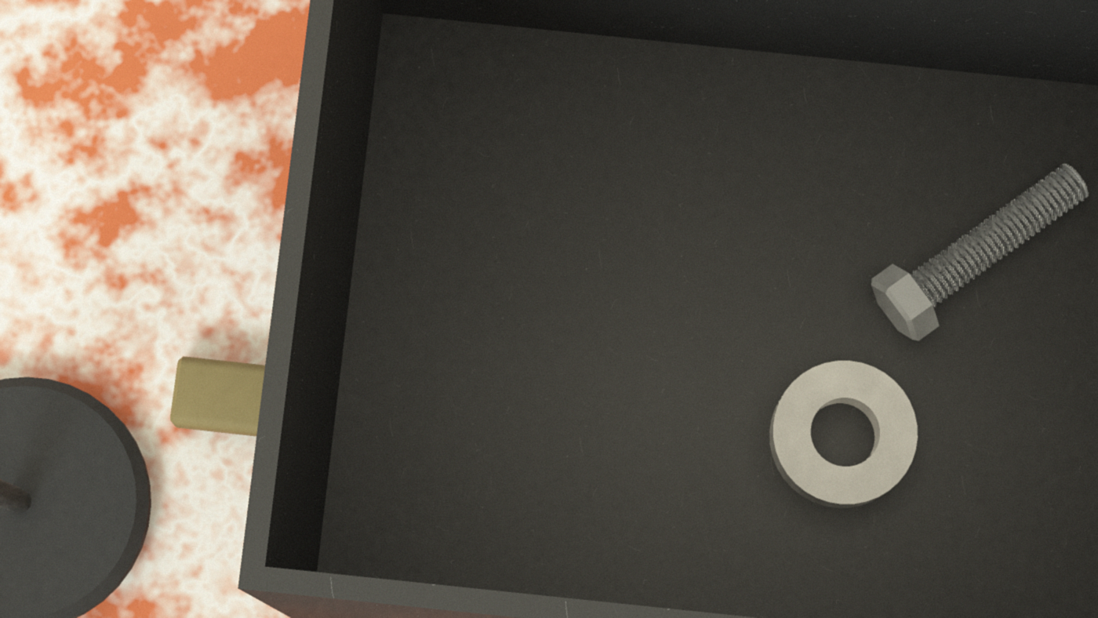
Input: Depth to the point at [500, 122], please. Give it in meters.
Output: About 1.23 m.
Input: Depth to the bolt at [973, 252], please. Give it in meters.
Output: About 1.20 m.
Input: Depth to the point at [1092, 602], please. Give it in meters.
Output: About 1.20 m.
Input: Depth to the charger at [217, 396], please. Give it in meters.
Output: About 1.19 m.
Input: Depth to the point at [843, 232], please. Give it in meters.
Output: About 1.22 m.
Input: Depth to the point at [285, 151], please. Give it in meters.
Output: About 1.23 m.
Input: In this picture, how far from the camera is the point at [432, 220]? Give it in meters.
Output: About 1.22 m.
